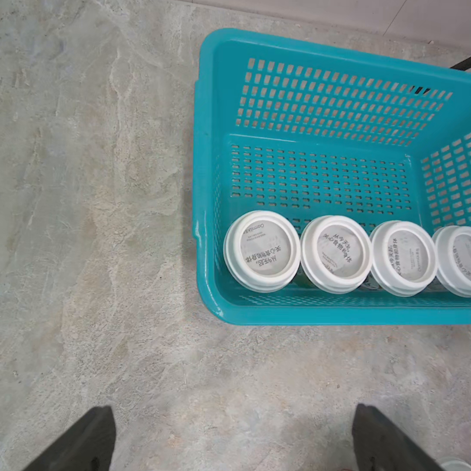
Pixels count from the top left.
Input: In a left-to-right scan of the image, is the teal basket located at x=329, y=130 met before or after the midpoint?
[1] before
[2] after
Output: 2
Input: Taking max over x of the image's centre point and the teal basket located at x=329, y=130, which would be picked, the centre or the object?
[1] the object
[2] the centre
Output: 1
